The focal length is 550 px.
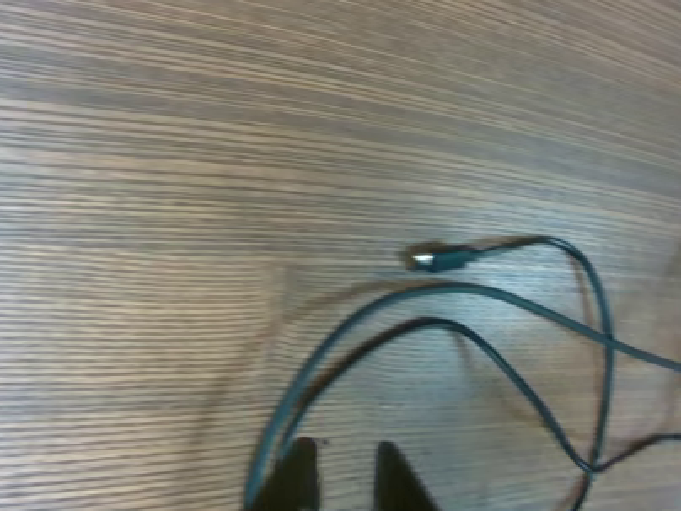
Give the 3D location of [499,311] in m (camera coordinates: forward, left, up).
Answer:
(0.235, -0.069, -0.024)

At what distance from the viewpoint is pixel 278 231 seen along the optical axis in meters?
0.192

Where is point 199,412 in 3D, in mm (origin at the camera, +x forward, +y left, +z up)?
(183, 47, -53)

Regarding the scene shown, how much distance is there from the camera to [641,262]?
0.890 feet

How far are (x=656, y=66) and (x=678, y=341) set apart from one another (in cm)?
14.3

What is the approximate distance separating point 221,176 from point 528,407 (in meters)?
0.169

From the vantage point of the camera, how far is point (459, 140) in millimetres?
222

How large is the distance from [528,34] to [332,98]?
98 mm

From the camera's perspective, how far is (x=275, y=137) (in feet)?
0.624

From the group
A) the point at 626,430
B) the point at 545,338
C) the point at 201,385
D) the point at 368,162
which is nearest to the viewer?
the point at 201,385

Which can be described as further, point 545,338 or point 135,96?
point 545,338

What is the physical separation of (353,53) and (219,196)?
72 millimetres

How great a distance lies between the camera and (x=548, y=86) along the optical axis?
9.45 inches

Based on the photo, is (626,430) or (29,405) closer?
(29,405)

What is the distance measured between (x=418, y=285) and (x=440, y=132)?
61 millimetres

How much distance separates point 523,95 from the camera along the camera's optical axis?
0.234m

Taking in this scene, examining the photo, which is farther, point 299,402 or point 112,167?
point 299,402

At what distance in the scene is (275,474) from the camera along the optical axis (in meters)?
0.077

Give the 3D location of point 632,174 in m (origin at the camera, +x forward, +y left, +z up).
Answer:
(0.266, -0.144, 0.040)

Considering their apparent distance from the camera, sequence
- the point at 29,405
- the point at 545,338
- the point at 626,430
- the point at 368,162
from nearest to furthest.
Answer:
the point at 29,405, the point at 368,162, the point at 545,338, the point at 626,430

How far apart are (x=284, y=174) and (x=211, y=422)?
8.9 centimetres

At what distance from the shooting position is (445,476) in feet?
0.745

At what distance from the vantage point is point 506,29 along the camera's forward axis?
0.751 ft
